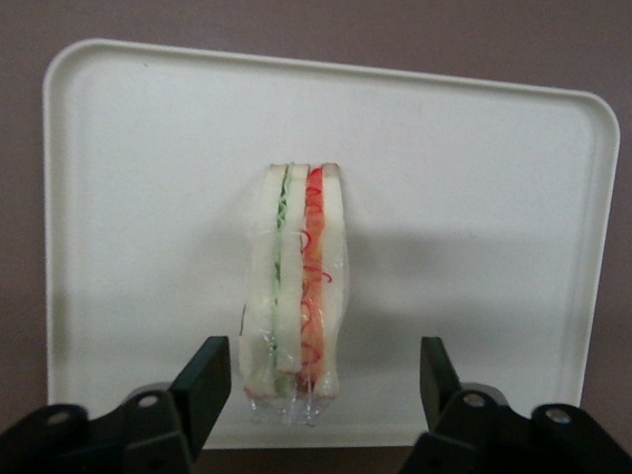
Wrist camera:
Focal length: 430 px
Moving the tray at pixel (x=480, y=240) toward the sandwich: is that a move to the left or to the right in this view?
left
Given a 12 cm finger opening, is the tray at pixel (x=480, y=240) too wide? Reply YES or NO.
YES
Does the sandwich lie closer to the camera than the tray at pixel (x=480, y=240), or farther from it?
closer
